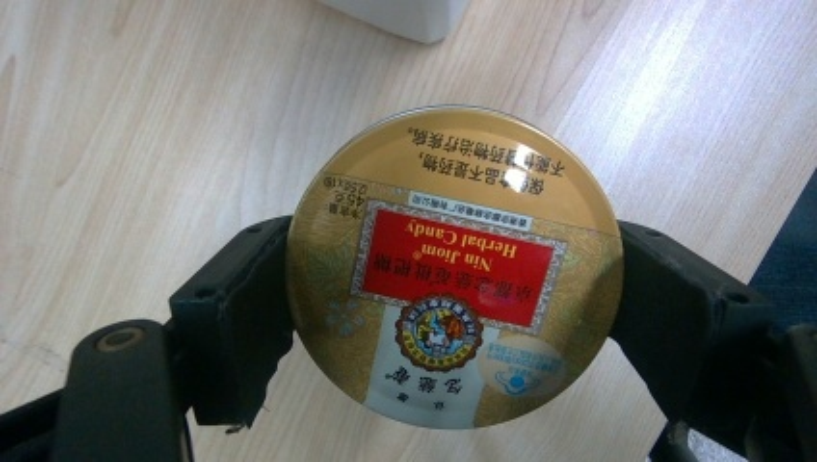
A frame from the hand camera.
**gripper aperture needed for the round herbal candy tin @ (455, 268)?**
Approx. 69mm

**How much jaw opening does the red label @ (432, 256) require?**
Approx. 14mm

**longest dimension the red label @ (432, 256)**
Approx. 36mm

